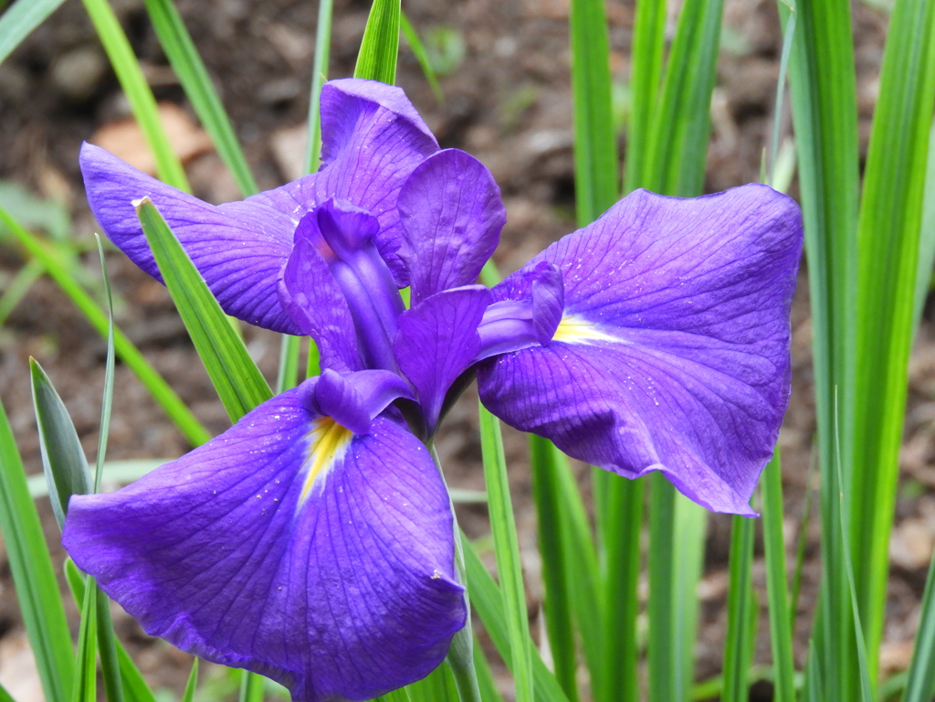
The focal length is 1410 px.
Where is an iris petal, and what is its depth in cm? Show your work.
Location: (271, 217)
Opposite edges: (122, 249), (436, 146)
Span in pixels = √((436 - 122)² + (249 - 146)²) = 330 px
Real span ≈ 6.6 cm
Depth = focal length × real span / span in pixels = 1410 × 6.6 / 330 = 28.2 cm
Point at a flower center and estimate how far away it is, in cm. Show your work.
Location: (357, 274)
Opposite edges: (329, 199), (396, 369)
Span in pixels = √((396 - 329)² + (369 - 199)²) = 183 px
Real span ≈ 3.5 cm
Depth = focal length × real span / span in pixels = 1410 × 3.5 / 183 = 27.0 cm
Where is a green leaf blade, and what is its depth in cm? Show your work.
Location: (204, 319)
Opposite edges: (141, 201), (250, 409)
Span in pixels = √((250 - 141)² + (409 - 201)²) = 235 px
Real span ≈ 4.3 cm
Depth = focal length × real span / span in pixels = 1410 × 4.3 / 235 = 25.8 cm
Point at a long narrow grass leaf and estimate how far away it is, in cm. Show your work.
Location: (107, 373)
Opposite edges: (98, 491), (99, 238)
Span in pixels = √((99 - 98)² + (491 - 238)²) = 253 px
Real span ≈ 4.8 cm
Depth = focal length × real span / span in pixels = 1410 × 4.8 / 253 = 26.8 cm
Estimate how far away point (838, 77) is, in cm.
30.7
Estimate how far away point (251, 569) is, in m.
0.234
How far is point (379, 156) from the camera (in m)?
0.283
